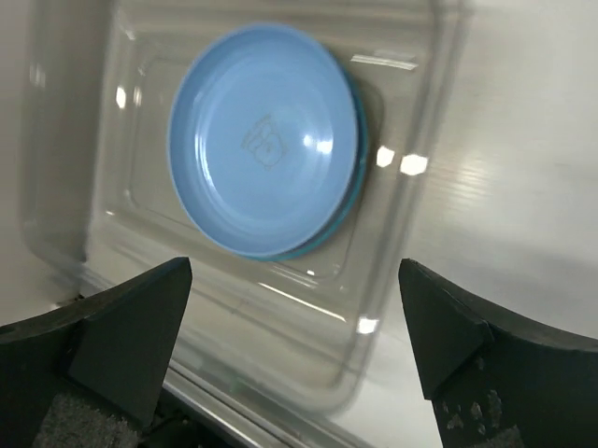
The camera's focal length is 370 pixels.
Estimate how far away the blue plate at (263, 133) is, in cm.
31.4
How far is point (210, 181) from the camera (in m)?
0.37
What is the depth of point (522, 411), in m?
0.07
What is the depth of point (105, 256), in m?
0.49
